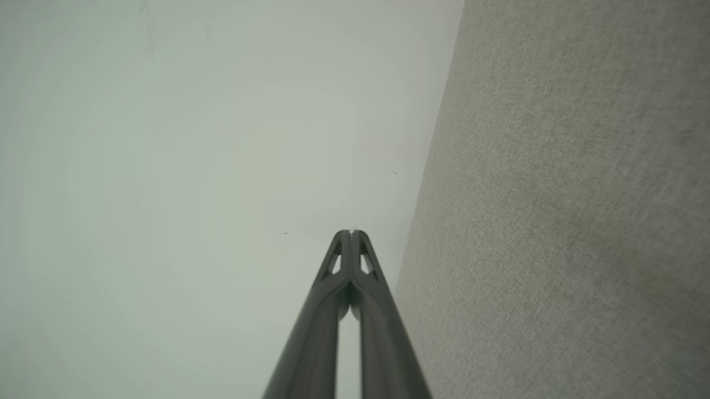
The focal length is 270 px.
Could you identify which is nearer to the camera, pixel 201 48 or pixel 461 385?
pixel 461 385

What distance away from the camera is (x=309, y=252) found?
0.643 meters

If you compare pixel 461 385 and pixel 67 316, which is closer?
pixel 461 385

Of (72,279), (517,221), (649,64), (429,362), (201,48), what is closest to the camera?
(649,64)

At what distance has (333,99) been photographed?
52.5 cm

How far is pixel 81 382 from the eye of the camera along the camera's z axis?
709 millimetres

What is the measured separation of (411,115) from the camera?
537 millimetres

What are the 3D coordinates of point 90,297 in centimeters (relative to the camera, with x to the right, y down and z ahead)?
(-63.2, 23.5, 63.2)

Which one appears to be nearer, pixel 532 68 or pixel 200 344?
pixel 532 68

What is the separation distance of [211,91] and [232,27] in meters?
0.122

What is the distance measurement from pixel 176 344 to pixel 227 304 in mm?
199

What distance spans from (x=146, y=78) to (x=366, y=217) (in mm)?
514

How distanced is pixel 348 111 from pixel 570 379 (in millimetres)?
496

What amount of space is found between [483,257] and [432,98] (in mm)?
386

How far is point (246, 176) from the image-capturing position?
587 millimetres

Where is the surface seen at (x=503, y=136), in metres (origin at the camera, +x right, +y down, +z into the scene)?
(0.121, -0.051, 0.216)

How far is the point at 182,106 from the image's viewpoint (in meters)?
0.527

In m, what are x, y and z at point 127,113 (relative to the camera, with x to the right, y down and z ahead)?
(-0.431, -0.167, 0.508)

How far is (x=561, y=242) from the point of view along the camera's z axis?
14.8 centimetres

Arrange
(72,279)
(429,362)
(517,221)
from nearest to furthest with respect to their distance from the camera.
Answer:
(517,221) → (429,362) → (72,279)

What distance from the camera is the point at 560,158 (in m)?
0.154

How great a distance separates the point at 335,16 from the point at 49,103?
0.554 m

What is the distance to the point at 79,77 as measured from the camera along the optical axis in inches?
18.82
